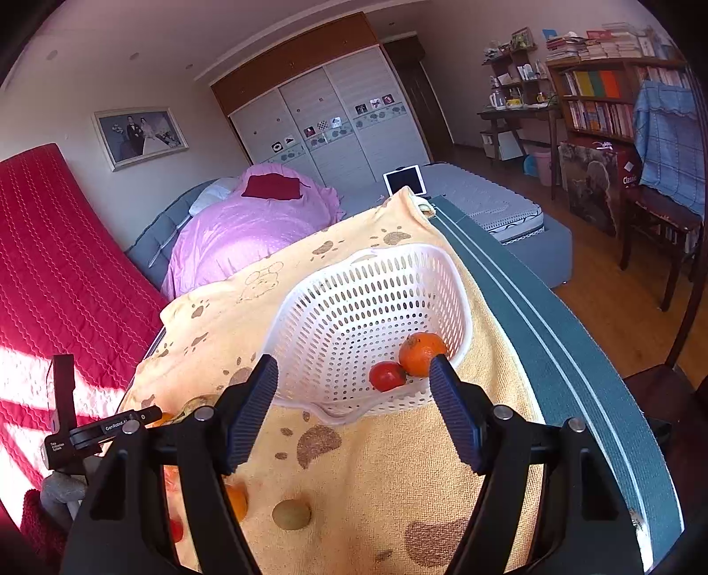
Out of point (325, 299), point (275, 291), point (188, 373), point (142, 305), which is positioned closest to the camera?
point (325, 299)

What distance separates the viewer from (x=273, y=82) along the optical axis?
283.6cm

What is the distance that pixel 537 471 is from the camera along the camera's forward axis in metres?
0.114

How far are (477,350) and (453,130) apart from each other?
5298 millimetres

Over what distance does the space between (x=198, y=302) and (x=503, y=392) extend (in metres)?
0.637

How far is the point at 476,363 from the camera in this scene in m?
0.208

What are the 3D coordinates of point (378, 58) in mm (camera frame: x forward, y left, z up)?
(2642, -373, 3099)

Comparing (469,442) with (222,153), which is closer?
(469,442)

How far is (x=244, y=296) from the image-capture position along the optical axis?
1.667 feet

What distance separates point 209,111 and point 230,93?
501mm

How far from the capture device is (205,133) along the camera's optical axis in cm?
254.6

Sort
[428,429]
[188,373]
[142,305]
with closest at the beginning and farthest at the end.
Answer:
[428,429]
[188,373]
[142,305]

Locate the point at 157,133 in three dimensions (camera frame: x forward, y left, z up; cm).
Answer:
(174.0, 179.7, 145.7)

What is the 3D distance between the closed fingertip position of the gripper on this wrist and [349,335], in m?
0.170

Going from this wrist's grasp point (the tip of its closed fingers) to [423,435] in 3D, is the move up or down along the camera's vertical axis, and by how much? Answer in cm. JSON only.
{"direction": "down", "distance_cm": 7.2}

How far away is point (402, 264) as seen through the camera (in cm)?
27.1

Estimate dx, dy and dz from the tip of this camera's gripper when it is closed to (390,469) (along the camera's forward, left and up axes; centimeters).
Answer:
(3.7, -2.8, -9.4)

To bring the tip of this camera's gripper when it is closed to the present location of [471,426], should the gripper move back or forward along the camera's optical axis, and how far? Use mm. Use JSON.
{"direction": "back", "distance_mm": 58}

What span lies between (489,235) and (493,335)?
201 millimetres

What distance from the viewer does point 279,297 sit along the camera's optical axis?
43.5 cm

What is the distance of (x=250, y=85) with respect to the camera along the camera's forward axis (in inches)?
111.66

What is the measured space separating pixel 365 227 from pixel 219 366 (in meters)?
0.352

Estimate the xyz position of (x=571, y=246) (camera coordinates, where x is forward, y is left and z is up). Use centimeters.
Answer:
(93.0, -101.0, 20.0)

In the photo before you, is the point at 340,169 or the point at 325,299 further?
the point at 340,169

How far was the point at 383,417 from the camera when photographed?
0.675 feet

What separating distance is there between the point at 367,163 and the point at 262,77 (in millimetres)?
2010

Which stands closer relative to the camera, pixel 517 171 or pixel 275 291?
pixel 275 291
